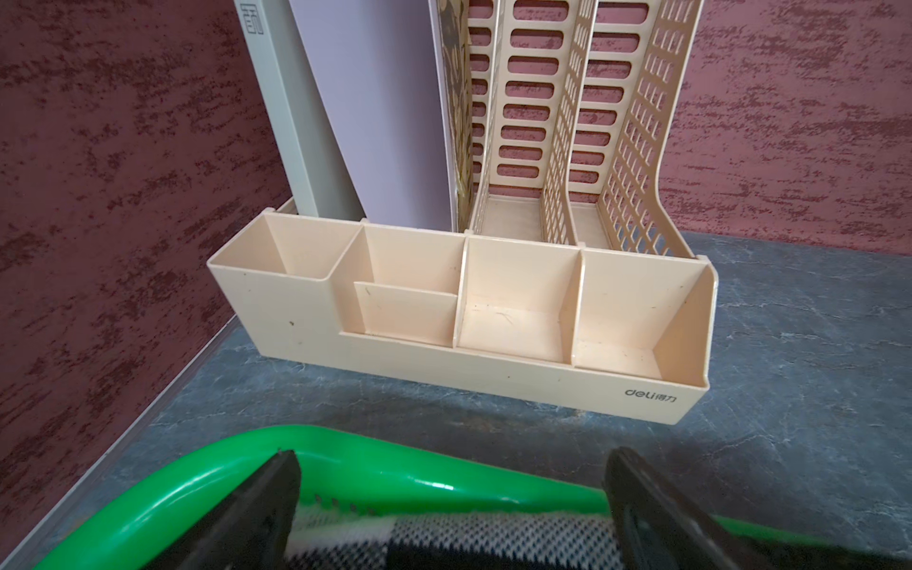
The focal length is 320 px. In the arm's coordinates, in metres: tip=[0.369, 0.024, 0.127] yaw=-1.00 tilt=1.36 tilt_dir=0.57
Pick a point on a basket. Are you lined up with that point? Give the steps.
Basket: pixel (365, 476)
Going straight down, the gripper lands at: (451, 498)
Gap right in the image ≈ -0.031 m
Gap up in the image ≈ 0.007 m
Image right, in the arm's axes = (cos(yaw), sin(yaw)) = (cos(-1.00), sin(-1.00)) = (0.540, -0.841)
Image up, in the arm's axes = (-sin(yaw), cos(yaw)) = (0.841, 0.540)
Move = gap right · image right + gap up · image up = -0.031 · (0.540, -0.841) + 0.007 · (0.841, 0.540) = (-0.011, 0.030) m
Goal = tip + move = (0.369, 0.024) + (-0.011, 0.030) = (0.358, 0.054) m
Distance to move = √((-0.011)² + 0.030²) = 0.032 m
Lined up (within 0.02 m)? 0.032 ≥ 0.02, so no
